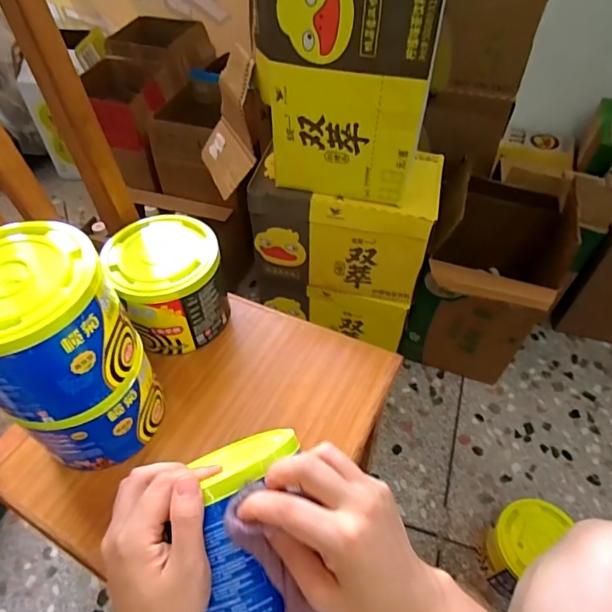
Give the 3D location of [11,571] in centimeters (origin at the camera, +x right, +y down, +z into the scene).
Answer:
(-50.6, 45.7, 80.0)

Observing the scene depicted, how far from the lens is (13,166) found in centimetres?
43.4

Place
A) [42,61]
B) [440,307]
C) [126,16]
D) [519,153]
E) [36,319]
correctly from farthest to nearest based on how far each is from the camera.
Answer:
1. [126,16]
2. [519,153]
3. [440,307]
4. [42,61]
5. [36,319]

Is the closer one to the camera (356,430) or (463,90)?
(356,430)

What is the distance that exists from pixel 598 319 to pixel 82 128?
1.10 metres

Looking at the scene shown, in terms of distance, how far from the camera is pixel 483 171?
105.4 cm

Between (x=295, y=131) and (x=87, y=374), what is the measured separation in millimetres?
466

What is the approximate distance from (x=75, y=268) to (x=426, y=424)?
0.80 metres

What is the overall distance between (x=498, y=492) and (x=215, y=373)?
639mm

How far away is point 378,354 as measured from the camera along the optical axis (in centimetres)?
58.8

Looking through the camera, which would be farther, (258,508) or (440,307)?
(440,307)

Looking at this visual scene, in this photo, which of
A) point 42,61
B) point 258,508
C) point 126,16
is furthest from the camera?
point 126,16

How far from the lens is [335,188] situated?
0.75 meters

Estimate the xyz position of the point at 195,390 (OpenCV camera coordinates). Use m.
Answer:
(-0.134, 0.103, 0.565)

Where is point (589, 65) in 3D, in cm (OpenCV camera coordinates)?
(76.5, -65.1, 125.8)

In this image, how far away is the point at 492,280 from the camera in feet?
2.56

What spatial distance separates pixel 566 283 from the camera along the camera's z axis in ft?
3.27

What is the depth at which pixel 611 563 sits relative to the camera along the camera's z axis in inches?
15.87

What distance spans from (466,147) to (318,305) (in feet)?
1.57

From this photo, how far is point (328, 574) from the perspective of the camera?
28.4 centimetres

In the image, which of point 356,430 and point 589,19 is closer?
point 356,430

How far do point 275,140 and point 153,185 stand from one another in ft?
1.57

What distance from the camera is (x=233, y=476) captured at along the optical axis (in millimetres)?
358
